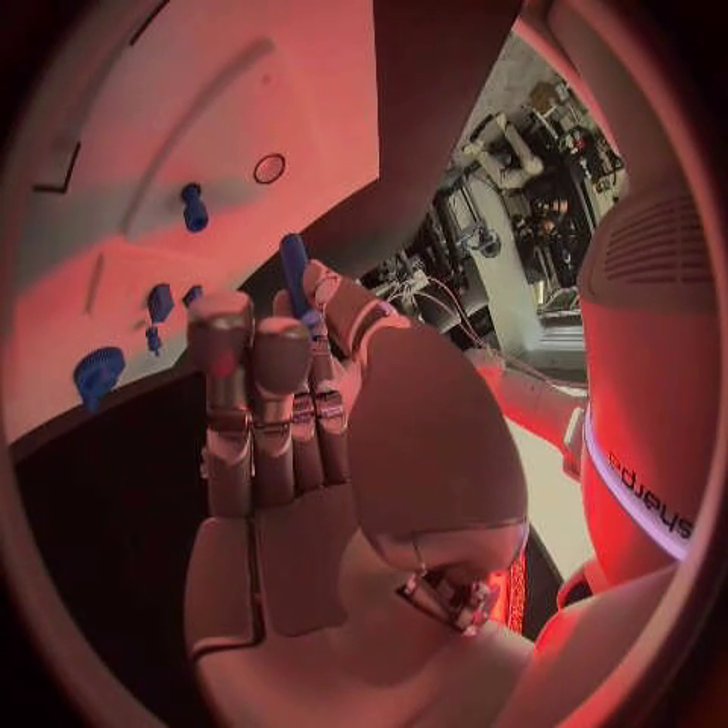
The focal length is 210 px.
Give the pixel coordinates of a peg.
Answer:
[293,269]

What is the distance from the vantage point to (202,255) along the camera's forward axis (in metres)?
0.130

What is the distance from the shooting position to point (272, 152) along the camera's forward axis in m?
0.095

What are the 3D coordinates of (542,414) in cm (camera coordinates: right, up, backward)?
(35.5, -8.2, -29.9)

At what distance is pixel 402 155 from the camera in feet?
0.562

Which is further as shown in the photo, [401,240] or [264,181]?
[401,240]

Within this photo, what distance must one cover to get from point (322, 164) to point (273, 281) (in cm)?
18.7

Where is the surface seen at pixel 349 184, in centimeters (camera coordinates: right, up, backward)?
(-1.1, 14.5, -17.8)

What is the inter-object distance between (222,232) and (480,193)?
9.824ft

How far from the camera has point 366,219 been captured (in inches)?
10.92

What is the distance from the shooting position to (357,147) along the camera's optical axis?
0.134 m

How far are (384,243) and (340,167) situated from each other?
32.3 cm

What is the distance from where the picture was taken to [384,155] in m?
0.160

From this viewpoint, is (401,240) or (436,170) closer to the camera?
(436,170)

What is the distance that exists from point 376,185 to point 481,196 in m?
2.834

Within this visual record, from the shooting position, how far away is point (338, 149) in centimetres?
12.6

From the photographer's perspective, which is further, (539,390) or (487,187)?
(487,187)

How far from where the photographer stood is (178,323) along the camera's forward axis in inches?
7.09
